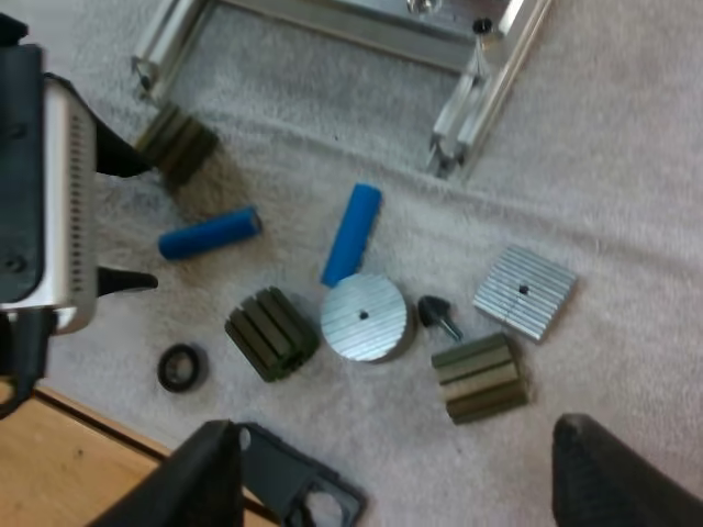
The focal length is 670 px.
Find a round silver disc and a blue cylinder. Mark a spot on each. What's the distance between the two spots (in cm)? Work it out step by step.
Round silver disc: at (367, 317), depth ≈ 37.1 cm
Blue cylinder: at (365, 202), depth ≈ 40.0 cm
Offset across the image ≈ 6.7 cm
Depth offset = 40.0 − 37.1 = 2.9 cm
Distance = √(offset across the image² + depth offset²) = √(6.7² + 2.9²) = 7.3 cm
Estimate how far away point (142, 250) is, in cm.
45.0
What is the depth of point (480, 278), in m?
0.384
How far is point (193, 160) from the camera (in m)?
0.436
